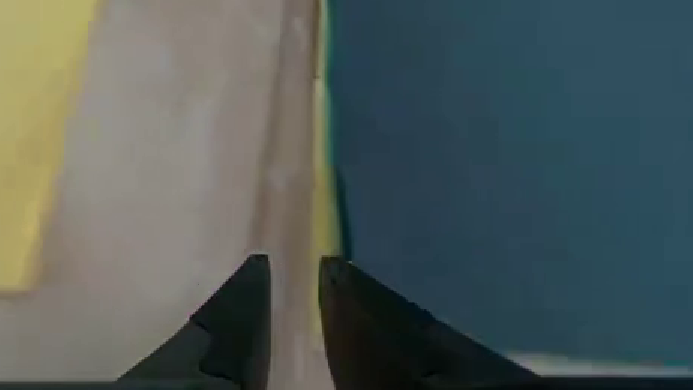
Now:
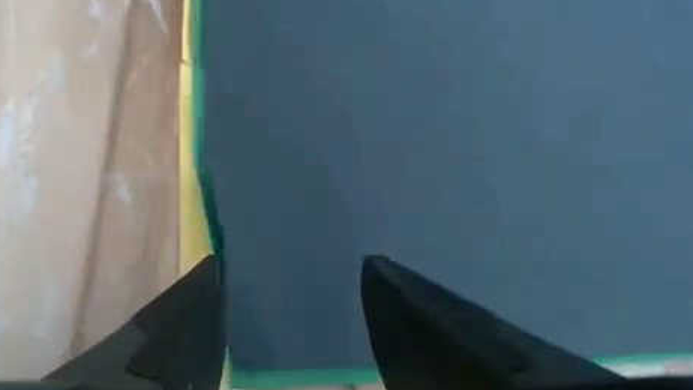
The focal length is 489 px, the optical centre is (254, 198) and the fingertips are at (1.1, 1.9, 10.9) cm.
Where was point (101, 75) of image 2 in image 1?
[261, 84]
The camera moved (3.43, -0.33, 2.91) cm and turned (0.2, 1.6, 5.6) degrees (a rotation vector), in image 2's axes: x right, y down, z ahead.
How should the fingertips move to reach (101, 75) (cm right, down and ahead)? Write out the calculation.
Same point in image 1: (261, 84)
Lens distortion: small
With the camera's turn undone = (261, 84) rotated by (-0.2, -1.6, -5.6) degrees = (236, 86)
Shift in x = 236 - 101 = 135 px
Pixels from centre = 236 - 254 = -18 px
Depth = (focal length * move right - pixels from centre * move ahead) / shift = (489 * 3.43 - (-18) * 2.91) / 135 = (1677.27 - (-52.38)) / 135 = 1729.65 / 135 = 12.8 cm
Right of the camera = (x - centre x) * depth / focal length = (101 - 254) * 12.8 / 489 = -4.0 cm
Down from the camera = (y - centre y) * depth / focal length = (75 - 198) * 12.8 / 489 = -3.2 cm
From the fingertips = (right, down, depth) - fingertips = (-4.0, -3.2, 12.8) - (1.1, 1.9, 10.9) = (-5.1, -5.1, 1.9) cm
Is that point where the fingertips would close? no
